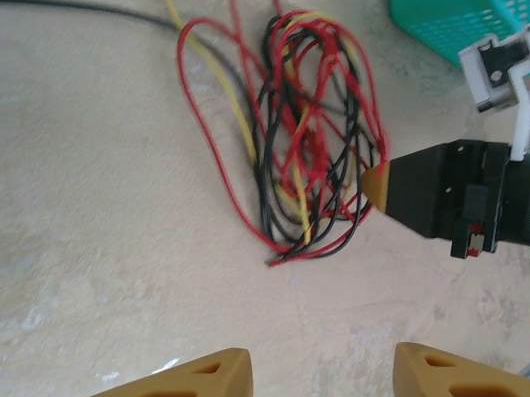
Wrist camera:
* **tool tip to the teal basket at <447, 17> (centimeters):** 34.5
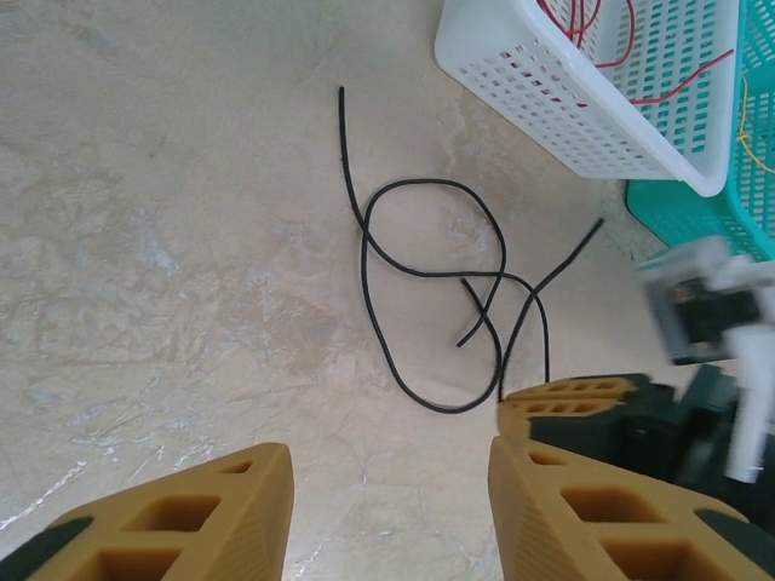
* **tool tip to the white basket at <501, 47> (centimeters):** 26.9
